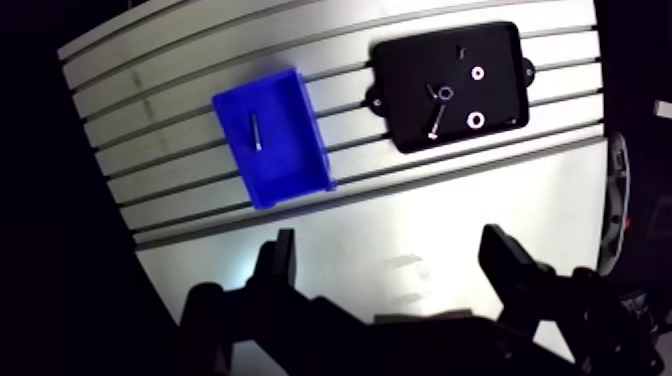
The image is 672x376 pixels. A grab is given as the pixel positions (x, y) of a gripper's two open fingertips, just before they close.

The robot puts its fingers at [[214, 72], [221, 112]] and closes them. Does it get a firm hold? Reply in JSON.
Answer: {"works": false, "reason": "finger_hits_object"}

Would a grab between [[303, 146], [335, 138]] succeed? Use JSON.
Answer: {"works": true}

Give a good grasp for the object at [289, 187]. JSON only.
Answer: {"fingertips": [[228, 167], [269, 162]]}

